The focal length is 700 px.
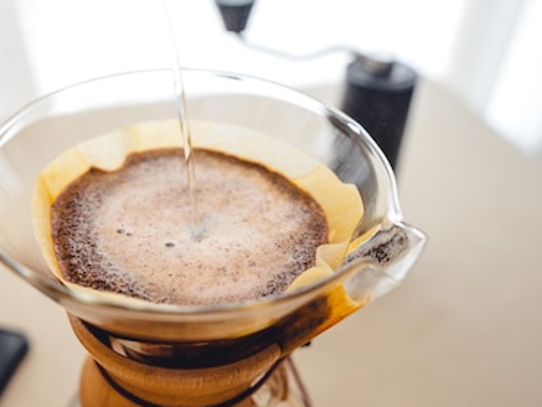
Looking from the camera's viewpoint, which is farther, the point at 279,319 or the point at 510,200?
the point at 510,200

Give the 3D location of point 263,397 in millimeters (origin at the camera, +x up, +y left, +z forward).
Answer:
(-124, 5, 442)

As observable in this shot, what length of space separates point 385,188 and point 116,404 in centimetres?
20

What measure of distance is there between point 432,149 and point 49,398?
58cm

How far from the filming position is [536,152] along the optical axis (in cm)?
170

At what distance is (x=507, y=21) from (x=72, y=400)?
50.6 inches

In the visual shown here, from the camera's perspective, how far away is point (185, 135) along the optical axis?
16.9 inches

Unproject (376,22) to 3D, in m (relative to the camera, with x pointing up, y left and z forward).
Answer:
(0.36, -0.21, 1.46)

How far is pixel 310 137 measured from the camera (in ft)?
1.48

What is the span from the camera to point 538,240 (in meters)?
0.79

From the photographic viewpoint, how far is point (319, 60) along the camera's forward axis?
4.88ft

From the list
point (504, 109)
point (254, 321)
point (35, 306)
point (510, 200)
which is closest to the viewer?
point (254, 321)

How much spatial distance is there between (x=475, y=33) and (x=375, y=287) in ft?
4.15

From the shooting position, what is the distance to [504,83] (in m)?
1.65

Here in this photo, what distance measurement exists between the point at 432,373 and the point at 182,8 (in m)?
0.88

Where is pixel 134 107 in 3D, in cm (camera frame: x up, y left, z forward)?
(8, 12, 60)

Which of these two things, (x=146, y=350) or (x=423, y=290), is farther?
(x=423, y=290)

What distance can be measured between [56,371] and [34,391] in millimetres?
27

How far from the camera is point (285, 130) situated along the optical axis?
47 cm

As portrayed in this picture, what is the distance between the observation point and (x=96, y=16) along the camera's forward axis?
1.26m

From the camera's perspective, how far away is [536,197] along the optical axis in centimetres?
86

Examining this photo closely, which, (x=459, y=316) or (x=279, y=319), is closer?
(x=279, y=319)

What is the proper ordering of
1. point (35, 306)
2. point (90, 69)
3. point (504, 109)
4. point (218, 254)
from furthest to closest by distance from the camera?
point (504, 109), point (90, 69), point (35, 306), point (218, 254)
